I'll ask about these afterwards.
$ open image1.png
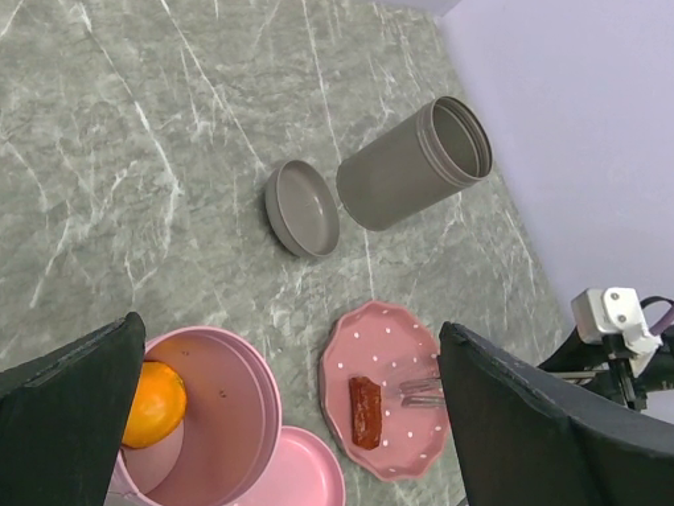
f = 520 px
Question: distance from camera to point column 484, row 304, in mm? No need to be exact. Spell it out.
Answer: Seven hundred seventy-six millimetres

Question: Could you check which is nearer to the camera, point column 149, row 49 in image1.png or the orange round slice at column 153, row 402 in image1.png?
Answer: The orange round slice at column 153, row 402 in image1.png

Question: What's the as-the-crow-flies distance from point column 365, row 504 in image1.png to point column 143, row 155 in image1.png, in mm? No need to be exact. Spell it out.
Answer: Four hundred fifteen millimetres

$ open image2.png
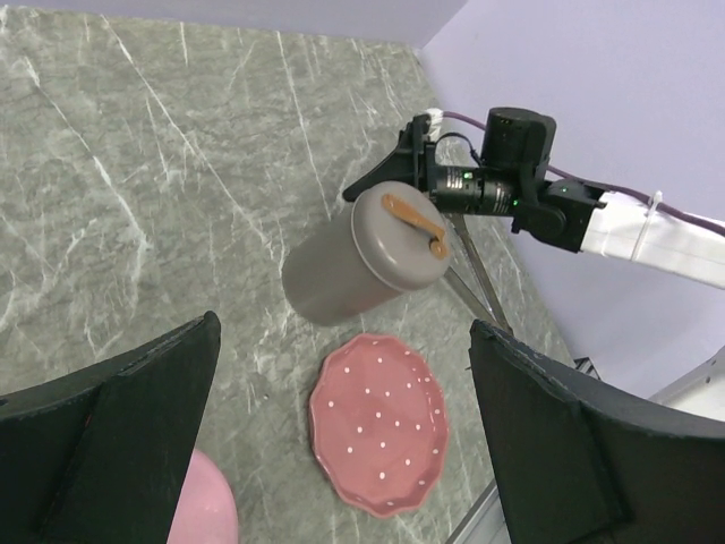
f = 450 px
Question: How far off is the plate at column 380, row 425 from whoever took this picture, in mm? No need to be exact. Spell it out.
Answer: Five hundred four millimetres

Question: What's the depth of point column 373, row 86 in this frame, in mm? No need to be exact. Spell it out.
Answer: Seven hundred forty-four millimetres

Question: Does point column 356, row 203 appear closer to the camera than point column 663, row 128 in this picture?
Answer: Yes

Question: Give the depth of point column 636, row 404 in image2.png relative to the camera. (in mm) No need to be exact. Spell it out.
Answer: Seventy-nine millimetres

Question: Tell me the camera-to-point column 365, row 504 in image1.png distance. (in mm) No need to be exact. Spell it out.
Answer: Five hundred twenty-five millimetres

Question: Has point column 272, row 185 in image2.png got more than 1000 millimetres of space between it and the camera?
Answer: No

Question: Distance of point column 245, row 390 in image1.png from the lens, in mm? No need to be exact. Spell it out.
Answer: Three hundred forty-two millimetres

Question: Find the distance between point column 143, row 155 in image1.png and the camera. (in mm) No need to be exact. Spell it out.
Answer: Four hundred ninety-one millimetres

